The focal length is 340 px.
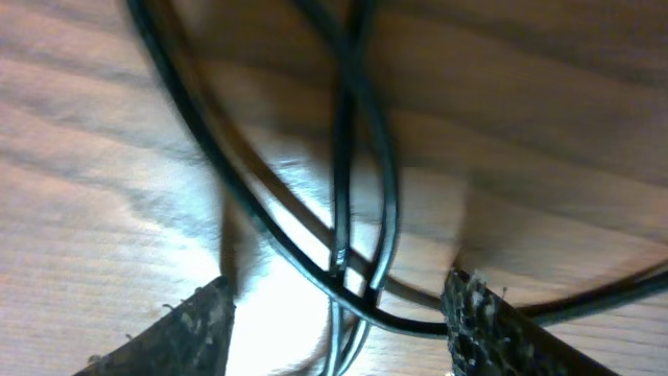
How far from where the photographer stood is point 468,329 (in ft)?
0.28

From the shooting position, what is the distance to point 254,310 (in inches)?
3.97

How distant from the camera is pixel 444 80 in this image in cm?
6.7

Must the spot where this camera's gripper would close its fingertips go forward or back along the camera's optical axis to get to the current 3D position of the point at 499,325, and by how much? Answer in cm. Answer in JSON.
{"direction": "back", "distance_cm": 2.5}

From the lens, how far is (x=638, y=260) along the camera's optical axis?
89 millimetres

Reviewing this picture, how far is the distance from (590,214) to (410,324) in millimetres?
55

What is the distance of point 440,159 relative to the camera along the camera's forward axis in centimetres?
7.6

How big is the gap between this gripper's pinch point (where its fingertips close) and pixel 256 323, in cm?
2.5

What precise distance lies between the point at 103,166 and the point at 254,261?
0.04 m

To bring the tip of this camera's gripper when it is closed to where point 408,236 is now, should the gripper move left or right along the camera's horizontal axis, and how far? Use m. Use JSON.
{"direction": "right", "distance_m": 0.020}

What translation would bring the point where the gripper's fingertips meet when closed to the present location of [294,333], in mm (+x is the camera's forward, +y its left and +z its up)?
(10, 11, -11)

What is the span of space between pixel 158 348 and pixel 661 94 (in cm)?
10.9

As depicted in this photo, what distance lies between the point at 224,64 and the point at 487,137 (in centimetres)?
5.7

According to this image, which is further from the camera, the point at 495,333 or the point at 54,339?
the point at 54,339

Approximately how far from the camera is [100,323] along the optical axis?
0.11 meters

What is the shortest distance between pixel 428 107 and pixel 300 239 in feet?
0.15

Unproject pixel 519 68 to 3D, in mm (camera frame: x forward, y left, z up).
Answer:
(66, -37, 23)

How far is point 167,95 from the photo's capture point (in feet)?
0.23

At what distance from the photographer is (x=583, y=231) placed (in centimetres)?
8.5

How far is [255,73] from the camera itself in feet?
0.22

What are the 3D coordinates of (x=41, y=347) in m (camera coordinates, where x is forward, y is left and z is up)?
(0.112, 0.097, -0.054)

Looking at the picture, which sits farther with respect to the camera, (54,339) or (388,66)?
(54,339)

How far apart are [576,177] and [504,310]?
0.115 ft

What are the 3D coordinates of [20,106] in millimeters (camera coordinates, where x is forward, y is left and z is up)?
(72, 66, 17)
